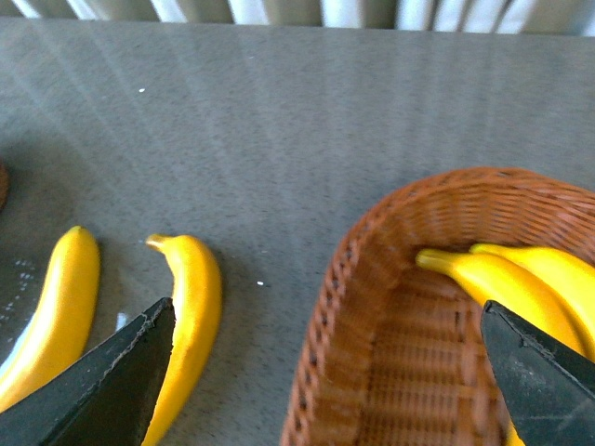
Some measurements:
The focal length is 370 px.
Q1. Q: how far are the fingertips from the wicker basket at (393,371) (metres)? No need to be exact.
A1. The fingertips are 0.18m from the wicker basket at (393,371).

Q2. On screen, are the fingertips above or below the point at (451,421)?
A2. The fingertips appear above the point at (451,421) in the camera image.

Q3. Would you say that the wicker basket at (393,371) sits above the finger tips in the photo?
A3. No.

